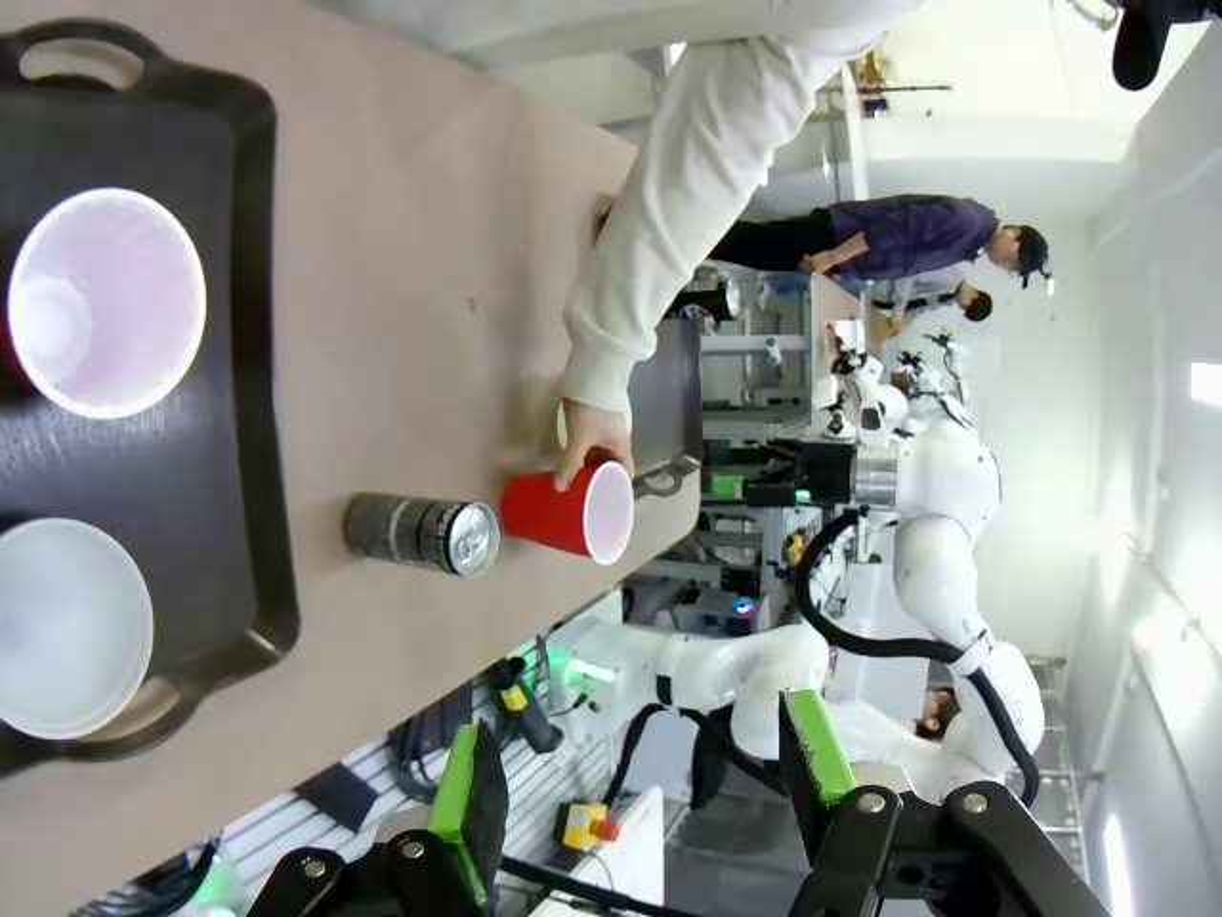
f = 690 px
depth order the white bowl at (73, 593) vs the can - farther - The can
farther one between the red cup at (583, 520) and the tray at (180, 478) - The red cup
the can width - 51mm
